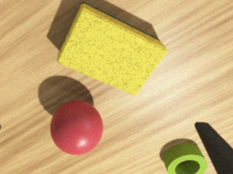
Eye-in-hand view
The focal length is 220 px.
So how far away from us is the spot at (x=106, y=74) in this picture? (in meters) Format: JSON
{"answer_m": 0.210}

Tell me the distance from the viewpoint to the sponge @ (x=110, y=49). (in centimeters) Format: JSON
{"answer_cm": 19.7}

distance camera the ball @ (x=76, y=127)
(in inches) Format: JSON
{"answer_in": 8.3}

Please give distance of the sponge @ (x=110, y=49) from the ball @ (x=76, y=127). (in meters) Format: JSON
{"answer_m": 0.080}

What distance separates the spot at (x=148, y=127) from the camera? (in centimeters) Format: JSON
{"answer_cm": 29.0}

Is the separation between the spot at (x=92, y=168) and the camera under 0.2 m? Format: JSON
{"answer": false}

